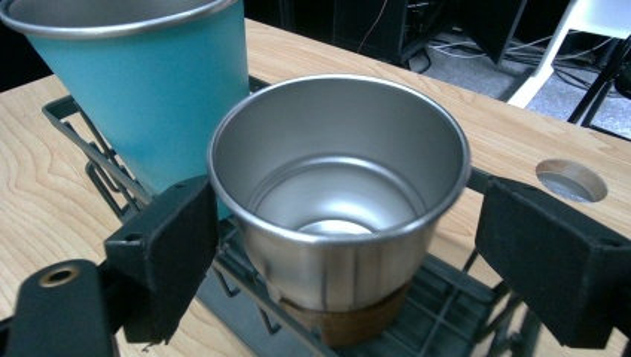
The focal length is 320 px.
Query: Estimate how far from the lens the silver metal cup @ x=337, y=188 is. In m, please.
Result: 0.151 meters
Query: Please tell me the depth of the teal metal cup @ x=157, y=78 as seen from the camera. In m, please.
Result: 0.108 meters
